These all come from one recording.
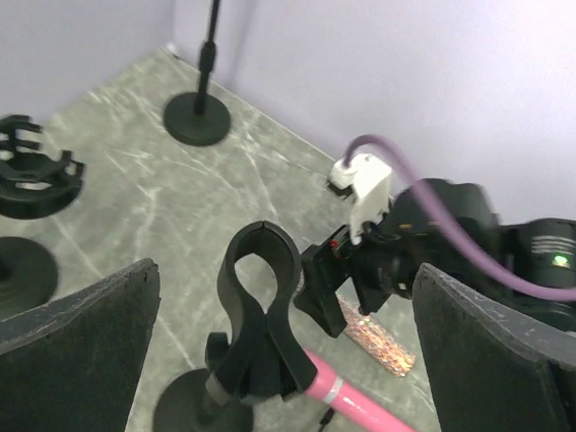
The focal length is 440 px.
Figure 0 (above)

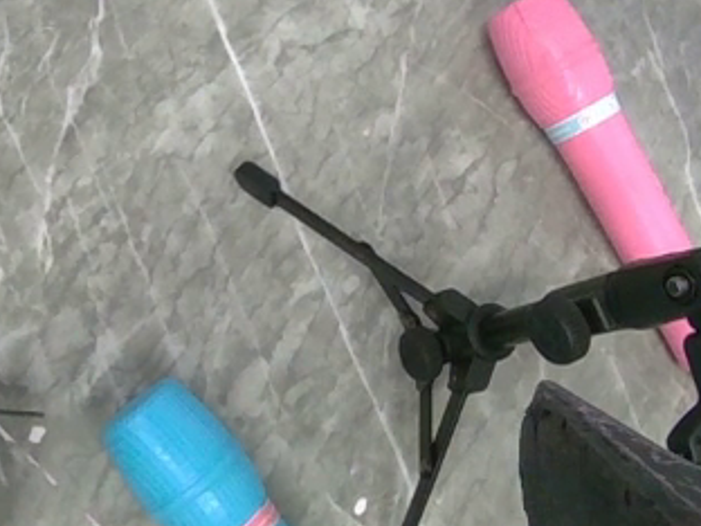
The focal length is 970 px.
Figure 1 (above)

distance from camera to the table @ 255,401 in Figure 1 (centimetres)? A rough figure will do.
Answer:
~42 centimeters
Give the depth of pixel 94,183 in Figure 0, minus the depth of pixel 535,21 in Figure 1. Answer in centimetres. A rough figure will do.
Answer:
15 centimeters
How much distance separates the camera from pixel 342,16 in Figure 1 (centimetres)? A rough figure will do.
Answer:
~47 centimeters
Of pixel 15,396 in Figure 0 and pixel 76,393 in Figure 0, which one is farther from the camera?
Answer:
Pixel 76,393 in Figure 0
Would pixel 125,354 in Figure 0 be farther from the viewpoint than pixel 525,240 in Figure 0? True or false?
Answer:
False
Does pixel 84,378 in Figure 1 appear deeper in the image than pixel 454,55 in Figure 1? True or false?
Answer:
False
